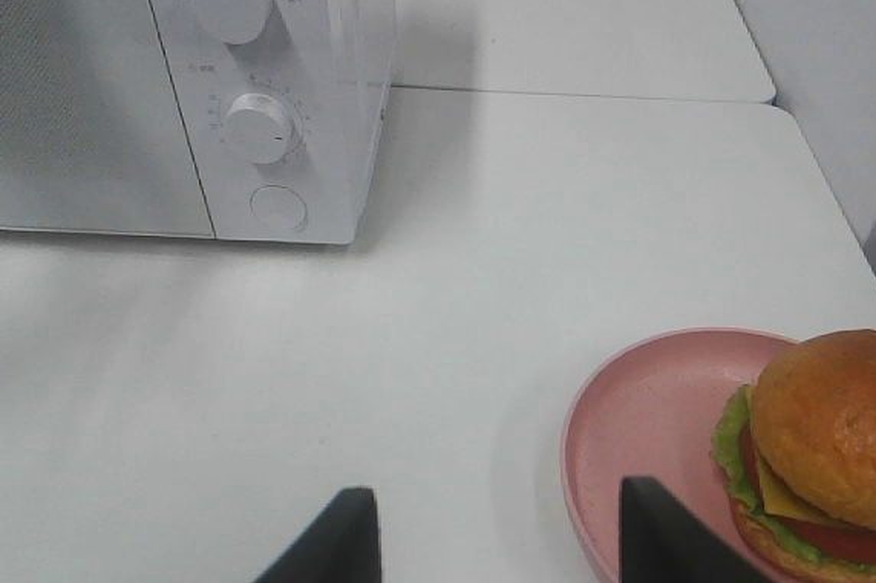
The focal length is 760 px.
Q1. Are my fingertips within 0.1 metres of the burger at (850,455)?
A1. No.

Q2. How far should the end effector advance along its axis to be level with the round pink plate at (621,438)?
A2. About 27.1 centimetres.

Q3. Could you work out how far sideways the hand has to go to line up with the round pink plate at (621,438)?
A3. My estimate is 7.7 centimetres right.

